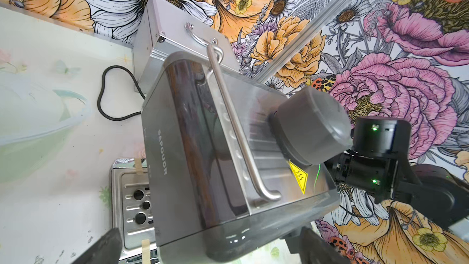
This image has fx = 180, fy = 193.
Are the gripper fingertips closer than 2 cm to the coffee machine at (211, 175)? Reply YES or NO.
NO
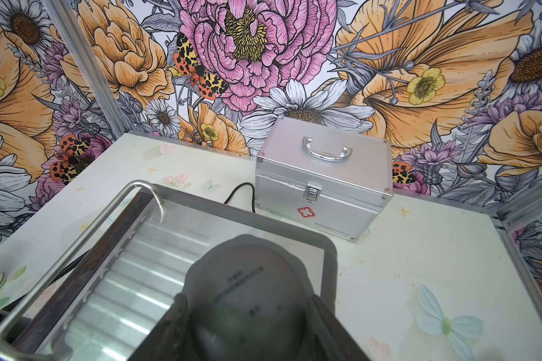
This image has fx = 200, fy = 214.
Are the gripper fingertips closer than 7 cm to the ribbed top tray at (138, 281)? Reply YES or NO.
NO
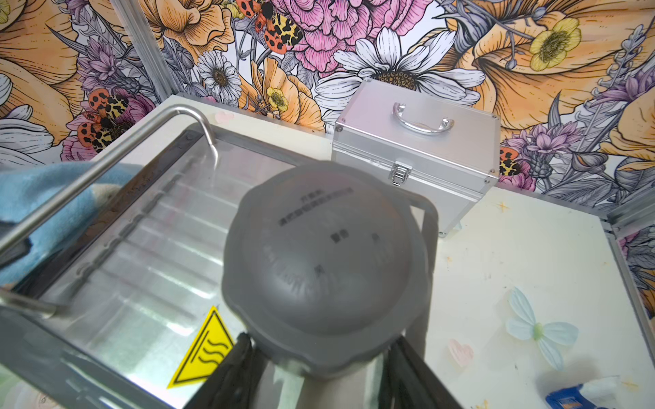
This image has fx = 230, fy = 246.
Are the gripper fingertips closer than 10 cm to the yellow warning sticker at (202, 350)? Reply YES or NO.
YES
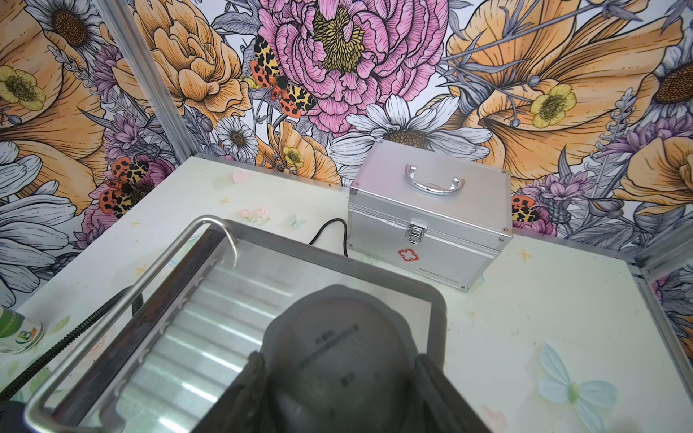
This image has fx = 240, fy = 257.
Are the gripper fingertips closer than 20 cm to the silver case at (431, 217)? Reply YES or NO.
NO
